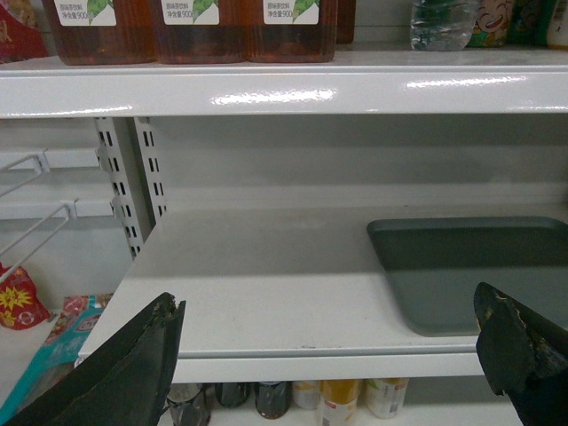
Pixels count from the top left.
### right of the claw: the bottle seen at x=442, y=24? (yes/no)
Yes.

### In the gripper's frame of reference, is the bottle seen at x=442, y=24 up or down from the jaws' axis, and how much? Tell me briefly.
Move the gripper 2.1 in up.

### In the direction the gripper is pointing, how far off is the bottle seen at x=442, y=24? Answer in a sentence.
The bottle seen at x=442, y=24 lies ahead of the gripper tips, along the gripper axis, by 14.2 in.

